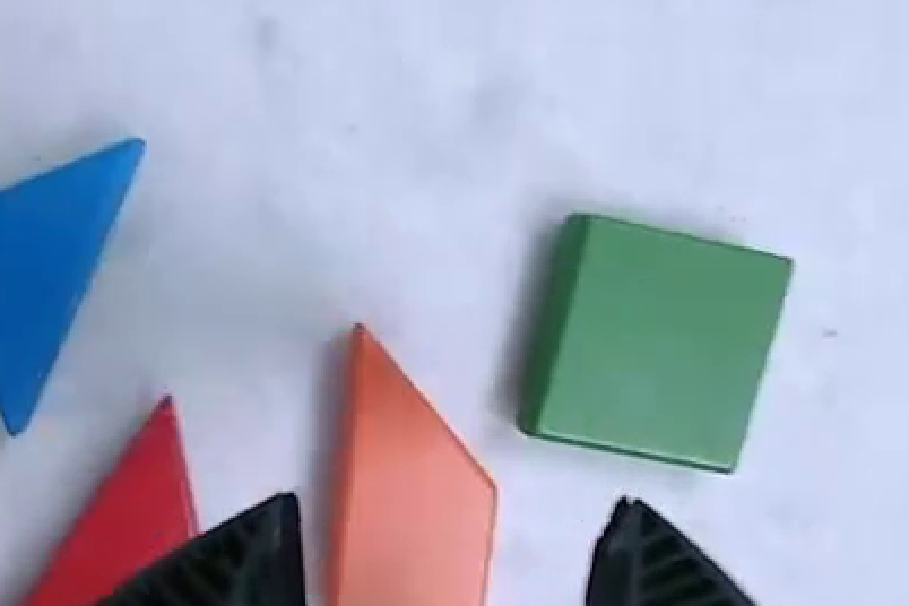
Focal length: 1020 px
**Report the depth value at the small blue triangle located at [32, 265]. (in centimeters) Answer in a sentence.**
Along the camera's viewing axis, the small blue triangle located at [32, 265] is 14.5 centimeters out.

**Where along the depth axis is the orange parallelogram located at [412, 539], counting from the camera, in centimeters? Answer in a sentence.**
The depth of the orange parallelogram located at [412, 539] is 16.2 centimeters.

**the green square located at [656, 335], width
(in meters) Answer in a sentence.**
The span of the green square located at [656, 335] from edge to edge is 0.036 meters.

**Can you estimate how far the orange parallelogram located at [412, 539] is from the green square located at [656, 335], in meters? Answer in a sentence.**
Going straight from the green square located at [656, 335] to the orange parallelogram located at [412, 539] covers 0.049 meters.

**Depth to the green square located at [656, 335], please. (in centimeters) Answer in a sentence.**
The estimated depth of the green square located at [656, 335] from the camera is 15.4 centimeters.

